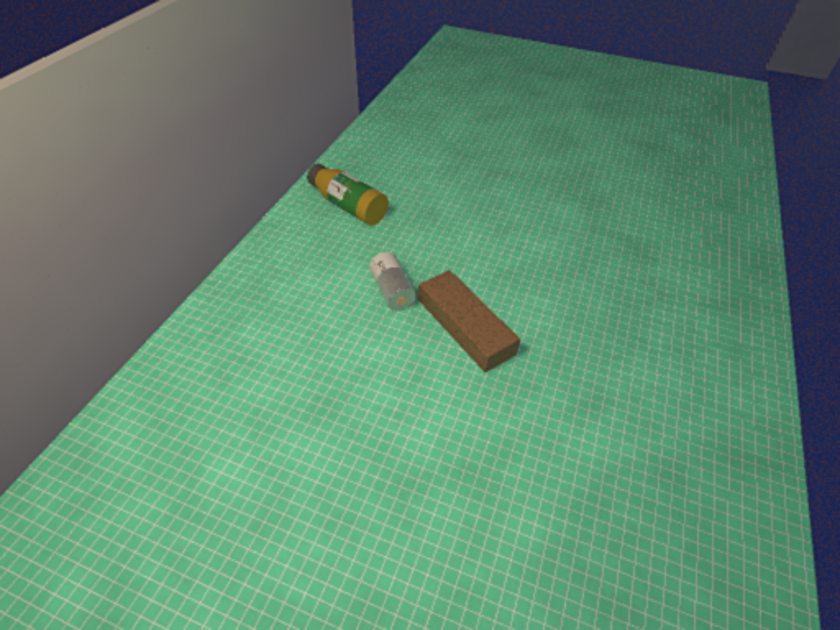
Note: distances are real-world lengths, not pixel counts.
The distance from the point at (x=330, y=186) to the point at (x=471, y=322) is 10.6 inches.
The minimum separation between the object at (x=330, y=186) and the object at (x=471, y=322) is 5.2 inches.
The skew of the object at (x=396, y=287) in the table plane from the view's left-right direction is 68°.
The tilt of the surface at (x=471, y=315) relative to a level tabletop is 0°.
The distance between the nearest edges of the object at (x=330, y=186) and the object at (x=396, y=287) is 3.1 inches.
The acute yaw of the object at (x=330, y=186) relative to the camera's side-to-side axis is 41°.
